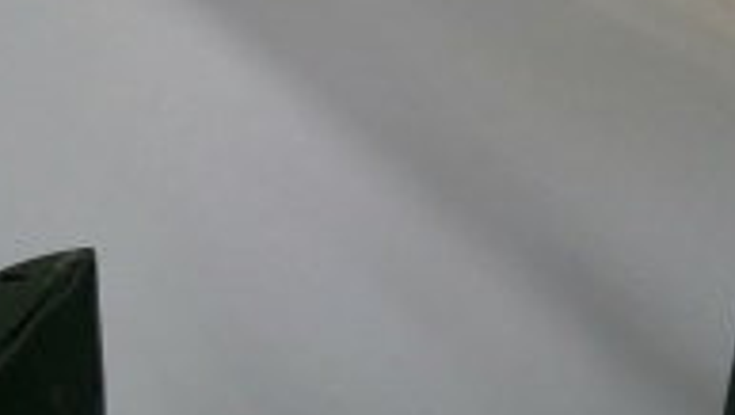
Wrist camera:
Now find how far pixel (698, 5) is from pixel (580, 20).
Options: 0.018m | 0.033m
0.033m
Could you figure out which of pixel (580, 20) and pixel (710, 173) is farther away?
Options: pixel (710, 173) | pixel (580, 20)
pixel (580, 20)
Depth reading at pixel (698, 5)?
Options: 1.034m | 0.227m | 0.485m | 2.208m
0.227m
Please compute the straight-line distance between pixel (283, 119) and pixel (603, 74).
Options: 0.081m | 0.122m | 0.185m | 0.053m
0.081m
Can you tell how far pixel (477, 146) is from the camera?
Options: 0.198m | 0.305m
0.198m
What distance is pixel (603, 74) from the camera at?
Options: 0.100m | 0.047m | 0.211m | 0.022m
0.211m
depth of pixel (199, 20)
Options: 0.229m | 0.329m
0.229m
